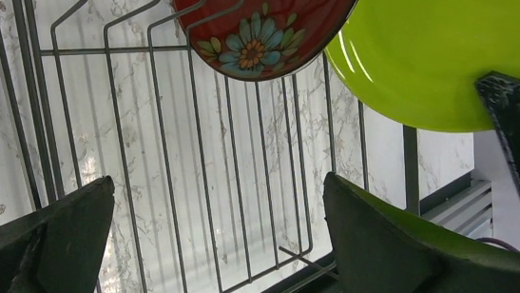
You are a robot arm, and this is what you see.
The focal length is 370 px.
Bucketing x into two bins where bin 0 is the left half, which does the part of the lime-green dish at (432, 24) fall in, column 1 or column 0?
column 1
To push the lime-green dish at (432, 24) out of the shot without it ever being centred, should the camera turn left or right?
left
